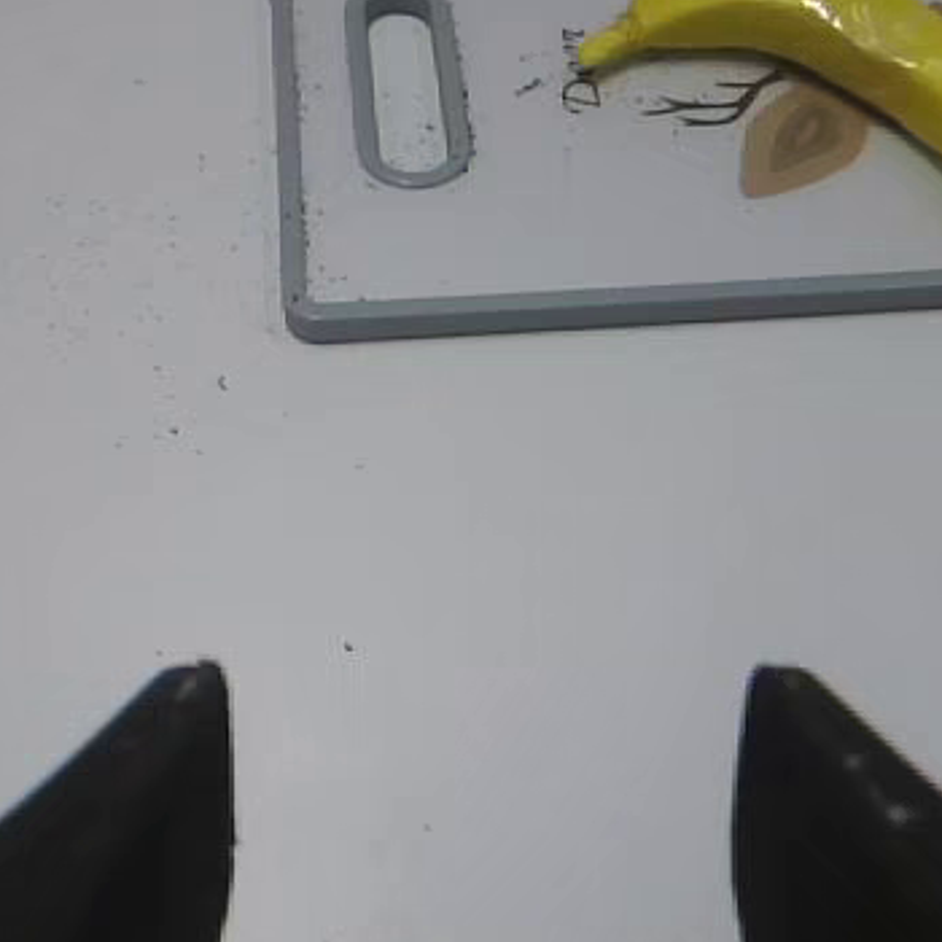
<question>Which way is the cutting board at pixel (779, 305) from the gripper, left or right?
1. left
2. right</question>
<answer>2</answer>
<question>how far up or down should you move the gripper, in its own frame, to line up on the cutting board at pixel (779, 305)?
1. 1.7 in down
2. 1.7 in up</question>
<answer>1</answer>
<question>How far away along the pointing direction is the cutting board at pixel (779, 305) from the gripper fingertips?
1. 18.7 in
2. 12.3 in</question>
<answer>2</answer>
